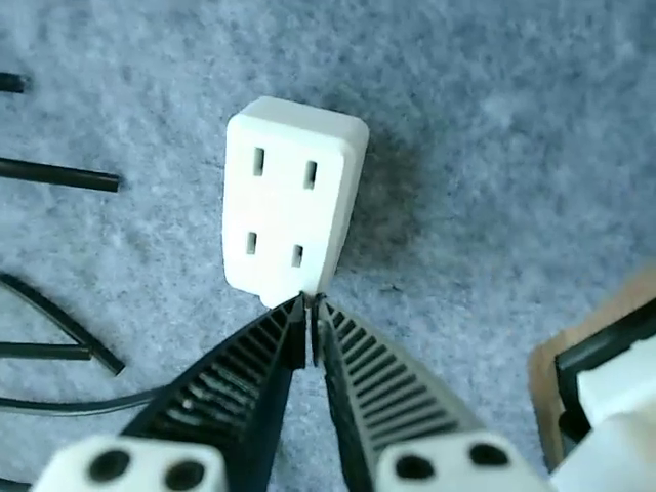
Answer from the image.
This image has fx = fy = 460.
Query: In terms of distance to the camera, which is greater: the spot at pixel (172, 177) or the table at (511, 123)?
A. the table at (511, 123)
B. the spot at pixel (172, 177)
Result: B. the spot at pixel (172, 177)
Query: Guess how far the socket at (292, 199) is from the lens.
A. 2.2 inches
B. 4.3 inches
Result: B. 4.3 inches
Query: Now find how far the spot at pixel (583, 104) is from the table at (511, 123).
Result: 0.6 inches
